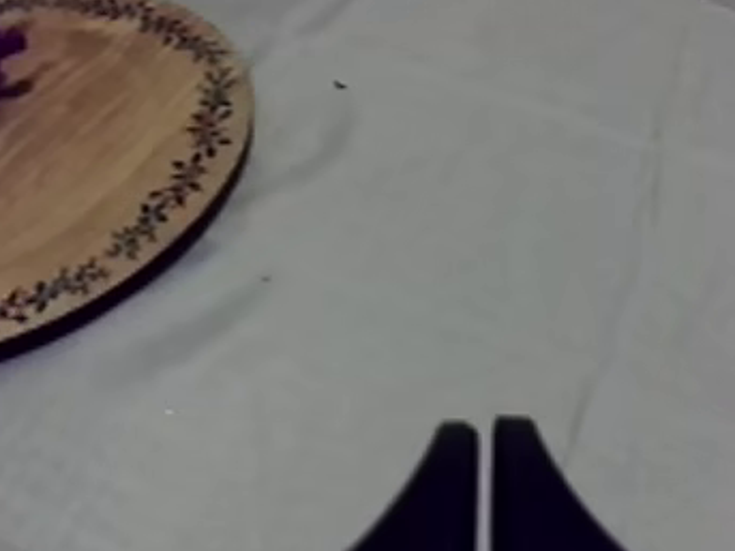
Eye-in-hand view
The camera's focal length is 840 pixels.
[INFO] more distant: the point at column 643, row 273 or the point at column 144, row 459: the point at column 643, row 273
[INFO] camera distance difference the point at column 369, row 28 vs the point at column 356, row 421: 17.4 centimetres
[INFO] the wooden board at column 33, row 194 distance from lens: 35.3 centimetres
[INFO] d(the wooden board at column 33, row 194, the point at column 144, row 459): 14.4 centimetres
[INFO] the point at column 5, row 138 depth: 37.6 centimetres
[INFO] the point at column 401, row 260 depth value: 35.1 centimetres
